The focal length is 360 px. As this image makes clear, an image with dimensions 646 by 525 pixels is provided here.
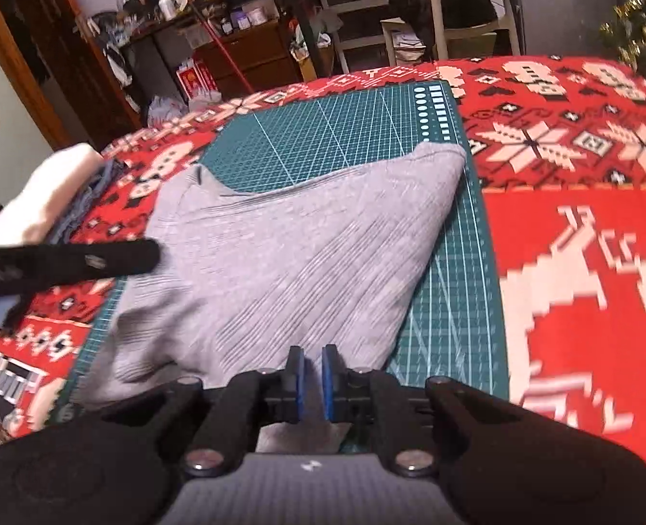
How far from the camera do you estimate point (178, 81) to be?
6.621 ft

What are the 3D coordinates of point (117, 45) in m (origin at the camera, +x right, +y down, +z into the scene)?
(-1.217, -1.316, 1.590)

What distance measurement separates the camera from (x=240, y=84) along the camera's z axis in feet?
5.553

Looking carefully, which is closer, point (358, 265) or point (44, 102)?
point (358, 265)

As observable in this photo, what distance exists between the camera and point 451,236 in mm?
214

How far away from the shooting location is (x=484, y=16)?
2.698ft

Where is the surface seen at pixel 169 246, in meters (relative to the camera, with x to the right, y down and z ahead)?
(-0.113, -0.012, 0.248)

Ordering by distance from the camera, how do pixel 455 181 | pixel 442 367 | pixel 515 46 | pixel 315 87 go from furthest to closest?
pixel 515 46 > pixel 315 87 > pixel 455 181 > pixel 442 367

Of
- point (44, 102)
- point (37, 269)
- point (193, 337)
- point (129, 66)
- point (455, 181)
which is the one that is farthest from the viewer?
point (129, 66)

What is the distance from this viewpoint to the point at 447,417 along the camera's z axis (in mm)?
71

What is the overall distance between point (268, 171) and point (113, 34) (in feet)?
7.071

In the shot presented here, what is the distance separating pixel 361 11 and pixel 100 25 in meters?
1.562

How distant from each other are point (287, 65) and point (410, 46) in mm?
616

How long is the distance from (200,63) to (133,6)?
651mm

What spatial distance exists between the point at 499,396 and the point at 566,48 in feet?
5.509

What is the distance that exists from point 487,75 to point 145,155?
1.660ft

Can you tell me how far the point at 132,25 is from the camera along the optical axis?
1.584 metres

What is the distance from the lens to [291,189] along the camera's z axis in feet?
0.847

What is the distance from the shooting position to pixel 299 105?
0.436 metres

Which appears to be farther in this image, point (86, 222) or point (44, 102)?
point (44, 102)

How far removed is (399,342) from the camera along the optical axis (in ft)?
0.577

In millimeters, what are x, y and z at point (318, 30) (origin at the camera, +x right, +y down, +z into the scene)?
(-13, -1126, 1474)

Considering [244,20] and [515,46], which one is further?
[244,20]
